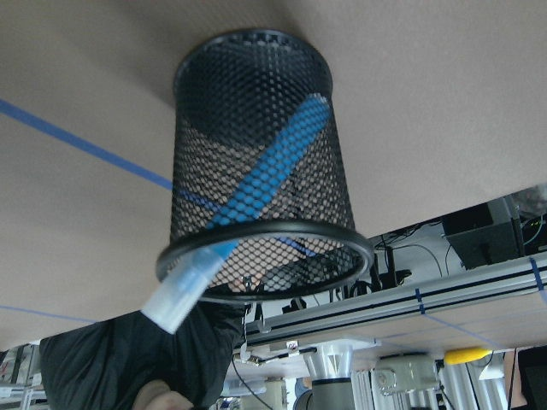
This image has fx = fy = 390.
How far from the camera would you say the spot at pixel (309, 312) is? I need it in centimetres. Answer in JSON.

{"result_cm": 107.5}

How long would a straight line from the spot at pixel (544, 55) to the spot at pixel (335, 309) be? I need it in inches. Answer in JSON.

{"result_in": 35.6}

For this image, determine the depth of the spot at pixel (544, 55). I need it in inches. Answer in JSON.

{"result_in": 7.8}

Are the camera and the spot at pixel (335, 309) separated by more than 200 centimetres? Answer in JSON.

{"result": false}

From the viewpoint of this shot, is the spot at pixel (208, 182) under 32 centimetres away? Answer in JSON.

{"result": true}

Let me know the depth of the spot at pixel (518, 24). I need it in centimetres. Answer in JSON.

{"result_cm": 18.0}

